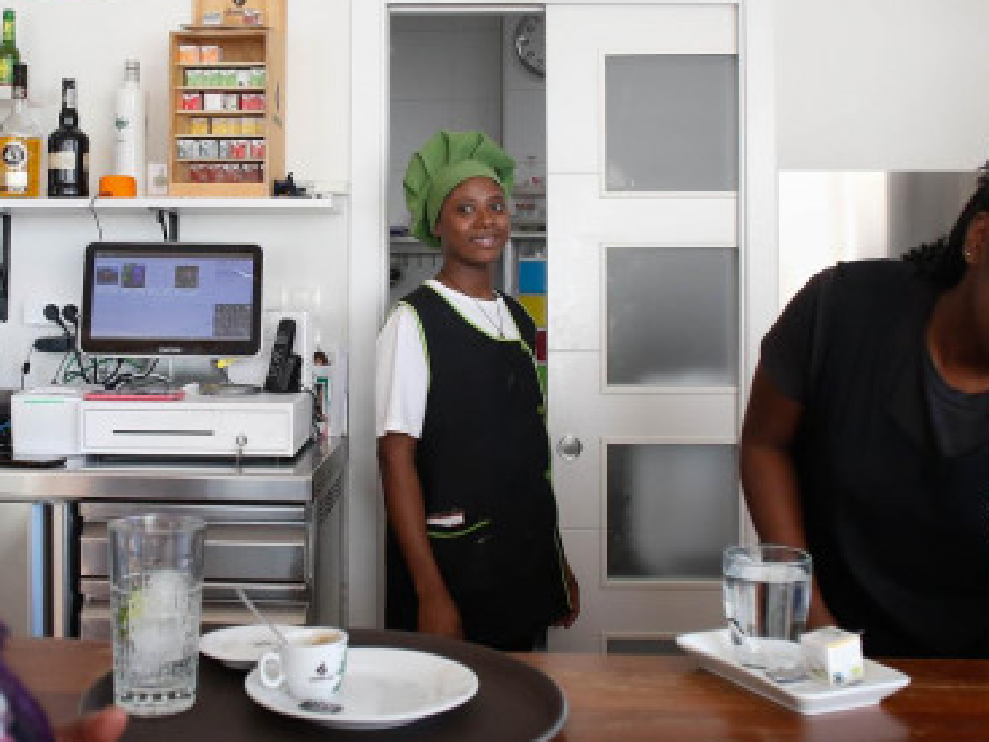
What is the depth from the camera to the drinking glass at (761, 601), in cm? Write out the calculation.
Edges: (772, 545), (772, 673)
Physical size parallel to the image plane ≈ 14.5 cm
Apparent size = 673 - 545 = 128 px
Focal length ≈ 1190 px
Depth = focal length * physical size / apparent size = 1190 * 14.5 / 128 = 134.8 cm
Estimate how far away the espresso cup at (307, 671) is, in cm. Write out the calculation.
Edges: (255, 666), (346, 665)
Physical size parallel to the image plane ≈ 8.9 cm
Apparent size = sqrt((346 - 255)^2 + (666 - 665)^2) = 91 px
Depth = focal length * physical size / apparent size = 1190 * 8.9 / 91 = 116.4 cm
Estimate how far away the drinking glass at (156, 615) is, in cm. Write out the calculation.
Edges: (156, 513), (156, 718)
Physical size parallel to the image plane ≈ 20.4 cm
Apparent size = 718 - 513 = 205 px
Depth = focal length * physical size / apparent size = 1190 * 20.4 / 205 = 118.4 cm
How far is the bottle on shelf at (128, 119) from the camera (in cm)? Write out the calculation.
Edges: (136, 59), (136, 195)
Physical size parallel to the image plane ≈ 38.3 cm
Apparent size = 195 - 59 = 136 px
Depth = focal length * physical size / apparent size = 1190 * 38.3 / 136 = 335.1 cm
